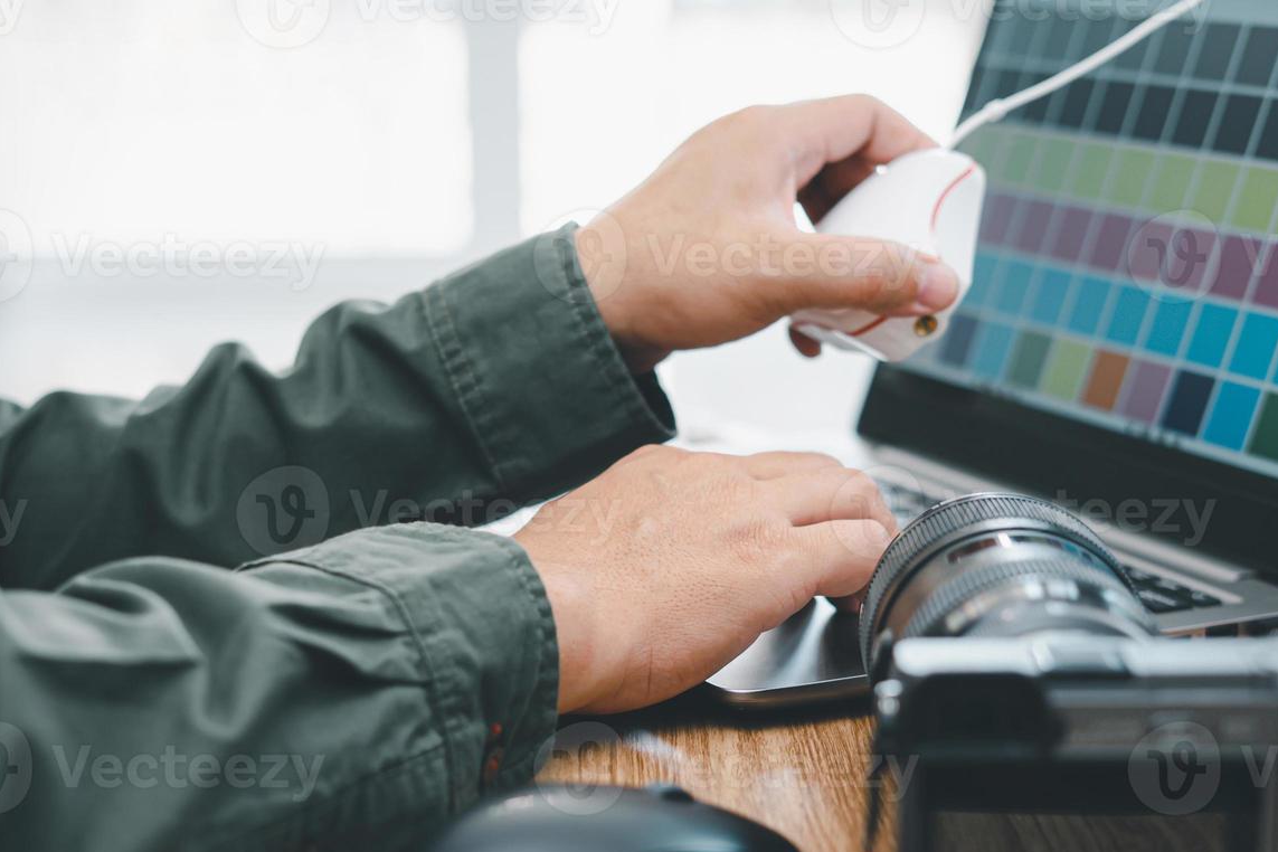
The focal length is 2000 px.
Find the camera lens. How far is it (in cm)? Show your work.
Pixel: (996, 578)
Opposite edges: (868, 585), (1125, 573)
Apparent size = sqrt((1125 - 868)^2 + (585 - 573)^2) = 257 px
Real size: about 6.5 cm
Depth = focal length * real size / apparent size = 2000 * 6.5 / 257 = 50.6 cm
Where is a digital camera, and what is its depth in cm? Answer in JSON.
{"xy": [1133, 761], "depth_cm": 43.1}
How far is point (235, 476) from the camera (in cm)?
68.4
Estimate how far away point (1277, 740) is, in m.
0.43
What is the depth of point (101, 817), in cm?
45.4
